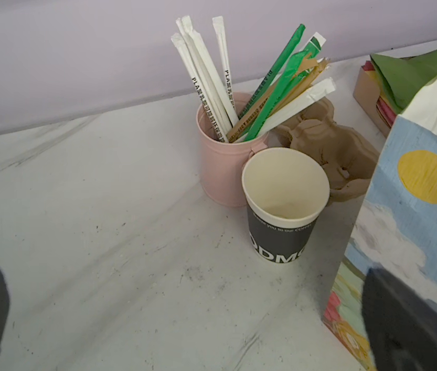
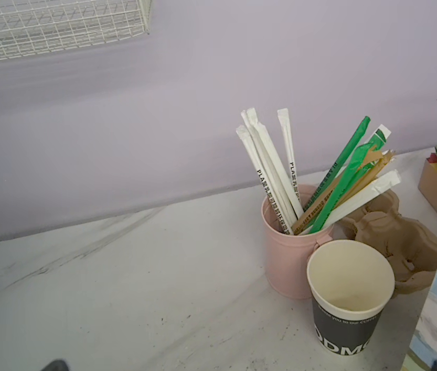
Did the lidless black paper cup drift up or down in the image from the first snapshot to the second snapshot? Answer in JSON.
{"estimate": "down"}
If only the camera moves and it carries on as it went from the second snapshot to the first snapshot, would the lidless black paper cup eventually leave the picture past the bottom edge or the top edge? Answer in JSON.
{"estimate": "the top edge"}
